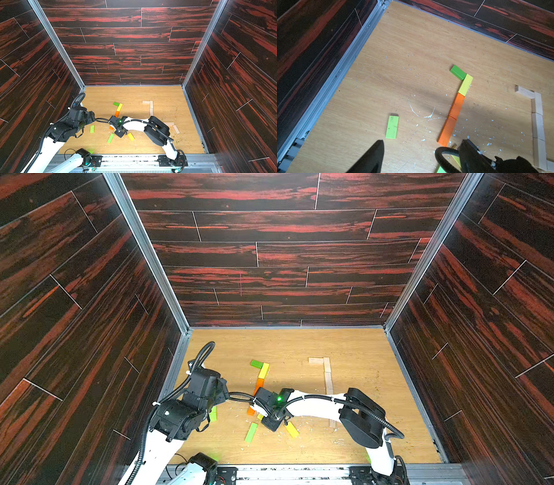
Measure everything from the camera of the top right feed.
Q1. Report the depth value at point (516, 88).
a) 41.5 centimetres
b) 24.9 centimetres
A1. a

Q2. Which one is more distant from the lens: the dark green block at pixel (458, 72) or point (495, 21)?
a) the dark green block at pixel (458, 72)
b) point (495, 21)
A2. b

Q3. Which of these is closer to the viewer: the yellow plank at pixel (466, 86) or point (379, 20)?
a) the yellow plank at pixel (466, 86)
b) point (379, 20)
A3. a

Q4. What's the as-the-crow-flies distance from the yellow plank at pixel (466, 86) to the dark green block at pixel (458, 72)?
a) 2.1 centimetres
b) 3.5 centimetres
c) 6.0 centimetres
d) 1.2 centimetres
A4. c

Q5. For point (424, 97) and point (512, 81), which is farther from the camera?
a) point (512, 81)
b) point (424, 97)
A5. a

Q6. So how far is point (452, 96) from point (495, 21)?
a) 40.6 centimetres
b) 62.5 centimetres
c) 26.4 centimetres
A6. a

